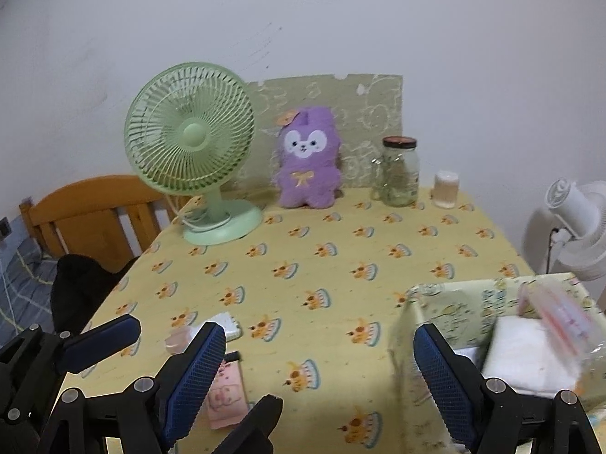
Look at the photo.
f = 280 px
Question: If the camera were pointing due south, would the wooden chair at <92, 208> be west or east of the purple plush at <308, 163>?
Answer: east

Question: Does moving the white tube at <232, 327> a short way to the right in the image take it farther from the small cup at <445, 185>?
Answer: no

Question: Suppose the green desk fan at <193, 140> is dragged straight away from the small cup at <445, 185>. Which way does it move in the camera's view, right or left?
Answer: left

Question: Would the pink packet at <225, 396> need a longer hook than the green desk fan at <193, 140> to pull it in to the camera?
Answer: no

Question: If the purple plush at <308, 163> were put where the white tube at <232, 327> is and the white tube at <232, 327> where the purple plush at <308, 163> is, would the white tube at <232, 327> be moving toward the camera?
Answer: no

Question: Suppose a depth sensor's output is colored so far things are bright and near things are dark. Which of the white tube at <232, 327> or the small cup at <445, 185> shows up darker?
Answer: the white tube

